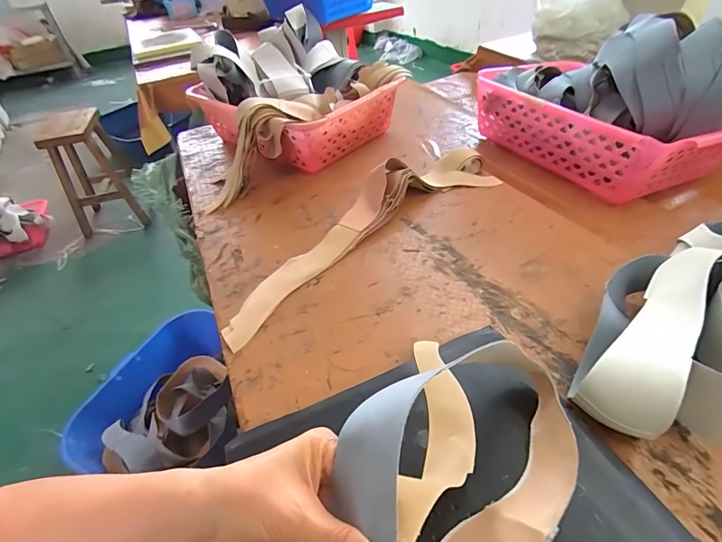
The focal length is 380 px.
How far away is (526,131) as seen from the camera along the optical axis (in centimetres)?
70.1

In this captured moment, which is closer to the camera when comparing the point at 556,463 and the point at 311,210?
the point at 556,463

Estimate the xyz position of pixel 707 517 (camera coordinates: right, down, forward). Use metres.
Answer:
(0.281, 0.199, 0.310)

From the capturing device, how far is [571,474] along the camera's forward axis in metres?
0.290

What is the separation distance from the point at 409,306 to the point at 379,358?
88 mm

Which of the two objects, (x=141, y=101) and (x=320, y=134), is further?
(x=141, y=101)

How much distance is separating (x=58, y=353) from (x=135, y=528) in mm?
1401

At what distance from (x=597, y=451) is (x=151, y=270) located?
1.725m

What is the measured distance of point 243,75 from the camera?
31.99 inches

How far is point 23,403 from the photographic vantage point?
120.6 centimetres

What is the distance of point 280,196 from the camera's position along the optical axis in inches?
27.73

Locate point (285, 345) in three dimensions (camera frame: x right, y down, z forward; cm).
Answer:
(-9.3, 9.1, 47.2)

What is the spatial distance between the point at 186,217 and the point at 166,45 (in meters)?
1.075

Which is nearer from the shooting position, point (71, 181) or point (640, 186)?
point (640, 186)

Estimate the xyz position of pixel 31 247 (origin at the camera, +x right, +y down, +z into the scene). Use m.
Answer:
(-1.453, -0.105, 1.688)

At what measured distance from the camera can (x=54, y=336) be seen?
4.762 feet

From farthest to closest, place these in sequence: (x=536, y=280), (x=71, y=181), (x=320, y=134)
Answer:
(x=71, y=181) > (x=320, y=134) > (x=536, y=280)

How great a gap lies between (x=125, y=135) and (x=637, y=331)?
2.550m

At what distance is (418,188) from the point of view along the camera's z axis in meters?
0.674

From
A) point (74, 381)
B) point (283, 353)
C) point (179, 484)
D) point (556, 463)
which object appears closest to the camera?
point (179, 484)

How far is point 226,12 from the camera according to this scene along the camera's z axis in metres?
1.787

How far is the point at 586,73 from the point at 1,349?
192.1cm

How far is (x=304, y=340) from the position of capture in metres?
0.474
